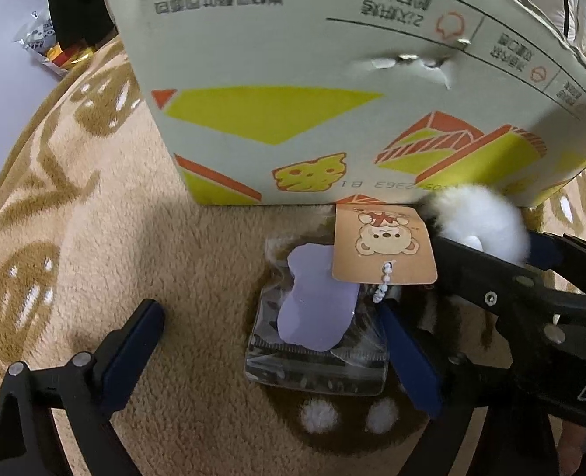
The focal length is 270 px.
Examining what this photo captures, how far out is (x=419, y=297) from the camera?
0.397ft

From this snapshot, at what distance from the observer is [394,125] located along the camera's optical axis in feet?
0.239

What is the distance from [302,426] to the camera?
0.095 m

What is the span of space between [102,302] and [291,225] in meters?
0.098

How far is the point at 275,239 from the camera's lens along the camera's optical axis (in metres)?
0.120

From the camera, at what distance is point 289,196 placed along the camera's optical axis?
0.113 metres

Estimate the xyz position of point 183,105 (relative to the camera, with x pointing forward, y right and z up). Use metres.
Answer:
(0.061, -0.028, 0.035)

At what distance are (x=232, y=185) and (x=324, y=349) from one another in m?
0.073

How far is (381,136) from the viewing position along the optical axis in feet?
0.256

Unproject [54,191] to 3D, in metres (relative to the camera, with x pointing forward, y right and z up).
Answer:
(0.131, -0.165, 0.031)

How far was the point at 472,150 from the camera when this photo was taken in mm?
83

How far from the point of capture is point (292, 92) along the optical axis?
60 millimetres

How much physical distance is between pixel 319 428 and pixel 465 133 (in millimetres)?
127

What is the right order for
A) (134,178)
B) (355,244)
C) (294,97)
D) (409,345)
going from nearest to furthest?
(294,97) → (409,345) → (355,244) → (134,178)

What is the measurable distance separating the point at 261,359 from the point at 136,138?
14.6cm

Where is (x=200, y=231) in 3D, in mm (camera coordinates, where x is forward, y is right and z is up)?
(119, -42, 3)

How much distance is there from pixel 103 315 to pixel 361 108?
0.439ft

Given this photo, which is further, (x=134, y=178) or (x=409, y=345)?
(x=134, y=178)

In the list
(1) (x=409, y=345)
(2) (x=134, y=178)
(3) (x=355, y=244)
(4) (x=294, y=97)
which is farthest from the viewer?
(2) (x=134, y=178)

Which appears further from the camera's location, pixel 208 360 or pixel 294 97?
pixel 208 360

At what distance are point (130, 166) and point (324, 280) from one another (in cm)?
12.3

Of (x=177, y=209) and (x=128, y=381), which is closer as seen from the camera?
(x=128, y=381)

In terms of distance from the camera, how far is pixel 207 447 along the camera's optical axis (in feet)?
0.281
